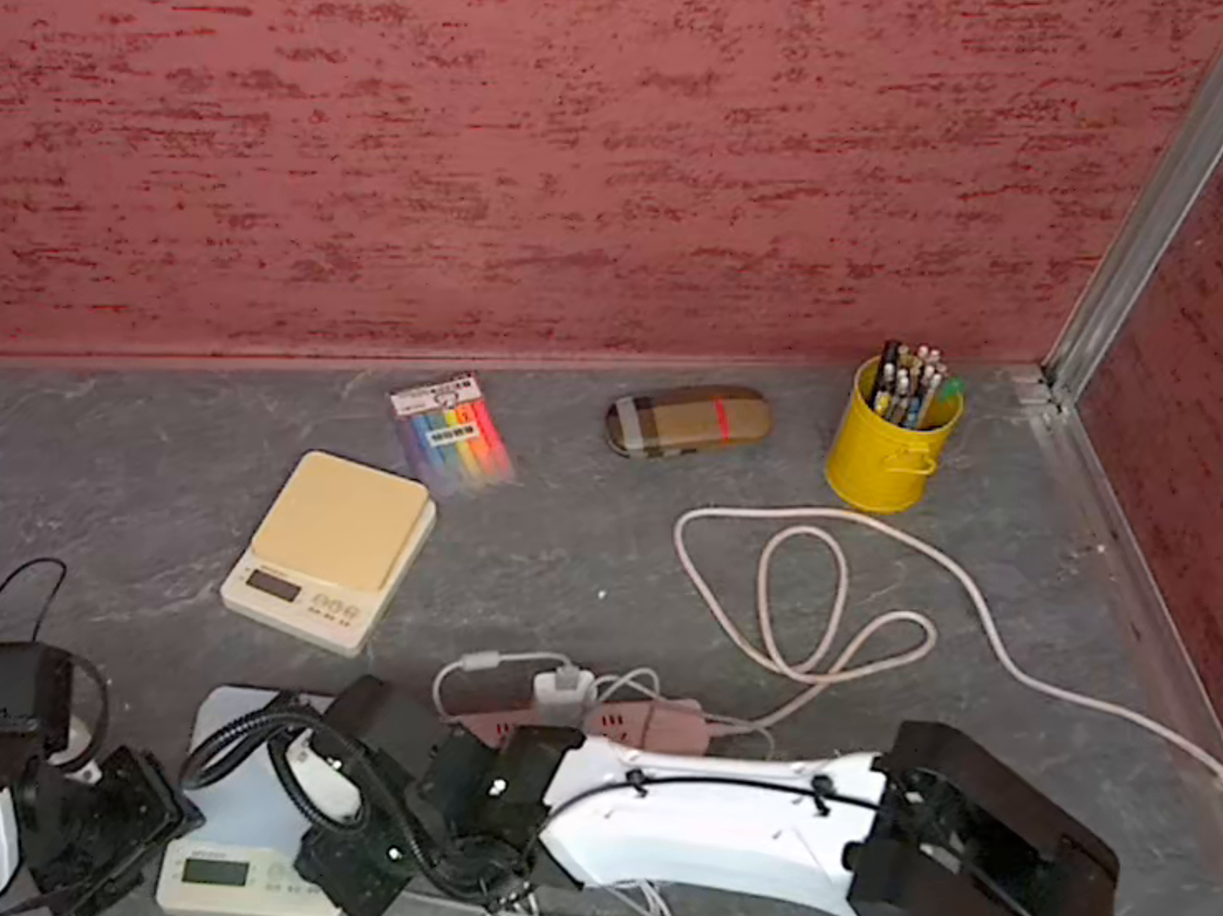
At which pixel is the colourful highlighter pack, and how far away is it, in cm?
(451, 441), 115.6 cm
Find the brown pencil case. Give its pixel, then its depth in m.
(667, 419), 1.161 m
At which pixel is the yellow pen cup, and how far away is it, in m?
(897, 414), 1.023 m
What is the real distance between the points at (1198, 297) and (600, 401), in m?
0.54
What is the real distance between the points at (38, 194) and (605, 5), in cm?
53.8
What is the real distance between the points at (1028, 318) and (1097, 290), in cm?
6.8
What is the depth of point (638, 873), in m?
0.61
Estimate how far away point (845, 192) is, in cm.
110.3
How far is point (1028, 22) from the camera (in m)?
0.97
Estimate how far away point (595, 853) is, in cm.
60.4
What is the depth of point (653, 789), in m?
0.59
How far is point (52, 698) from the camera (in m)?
0.74
